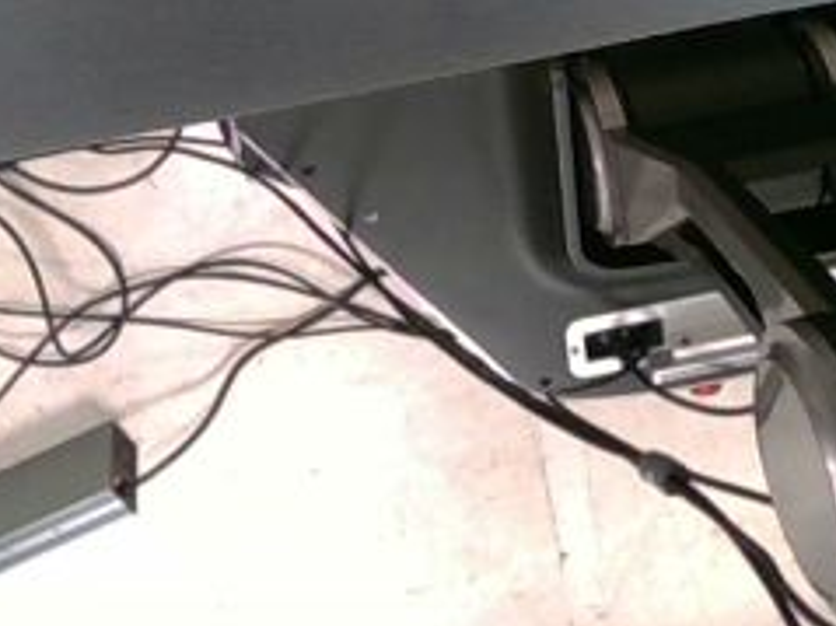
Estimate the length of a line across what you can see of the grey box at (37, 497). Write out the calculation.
Actual size ≈ 9.5 cm
Edges: (22, 463), (57, 543)
Size in the image = √((57 - 22)² + (543 - 463)²) = 87 px
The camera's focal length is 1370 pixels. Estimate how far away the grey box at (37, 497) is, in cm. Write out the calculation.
Depth = focal length · actual size / size in the image = 1370 · 9.5 / 87 = 149.6 cm
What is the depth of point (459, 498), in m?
1.537
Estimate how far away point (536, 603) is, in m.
1.653
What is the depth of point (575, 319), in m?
0.998
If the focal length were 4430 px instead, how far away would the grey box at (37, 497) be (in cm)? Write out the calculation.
Depth = focal length · actual size / size in the image = 4430 · 9.5 / 87 = 483.7 cm
